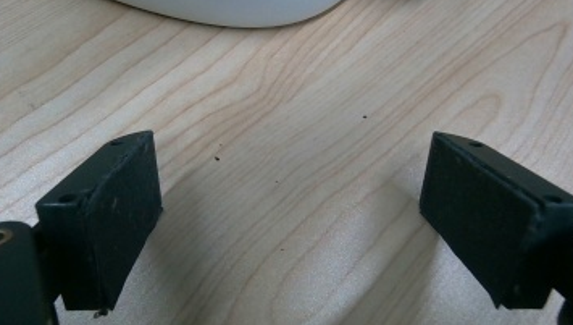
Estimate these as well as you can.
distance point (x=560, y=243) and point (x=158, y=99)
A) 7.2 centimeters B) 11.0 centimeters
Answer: B
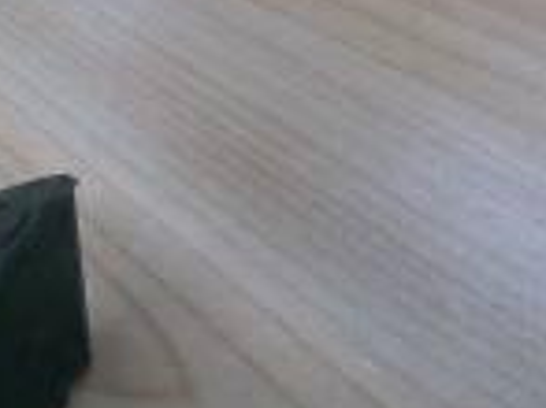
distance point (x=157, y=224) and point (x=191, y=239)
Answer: 0.5 centimeters
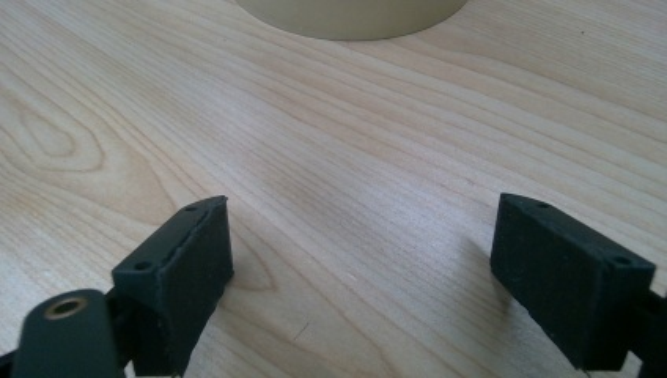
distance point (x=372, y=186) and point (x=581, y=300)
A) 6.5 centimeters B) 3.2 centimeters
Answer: A
